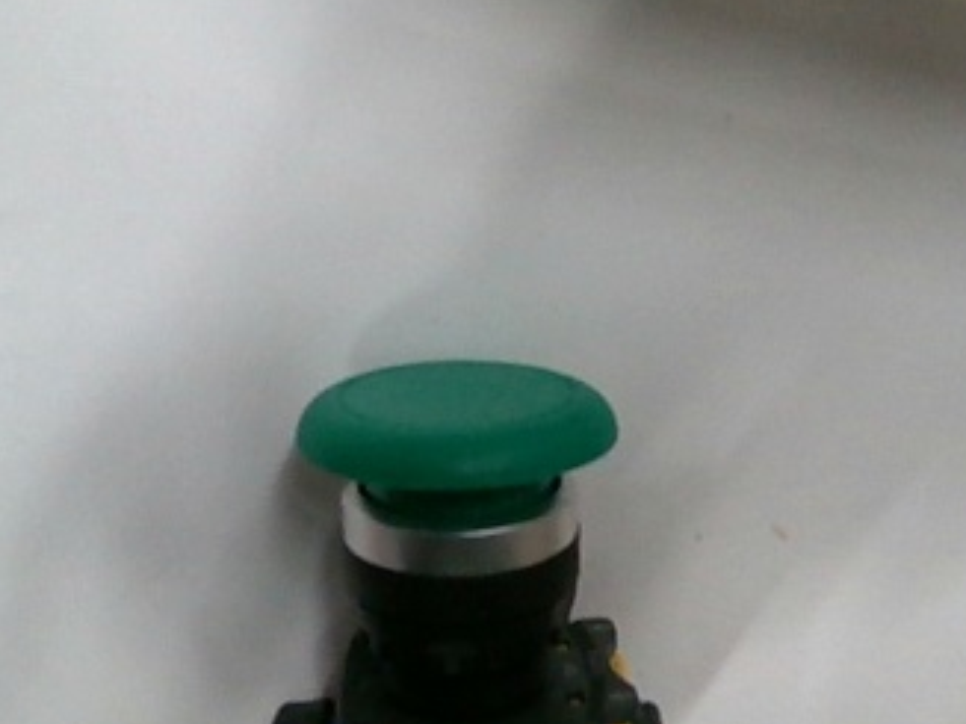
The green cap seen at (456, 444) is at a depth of 130 millimetres.
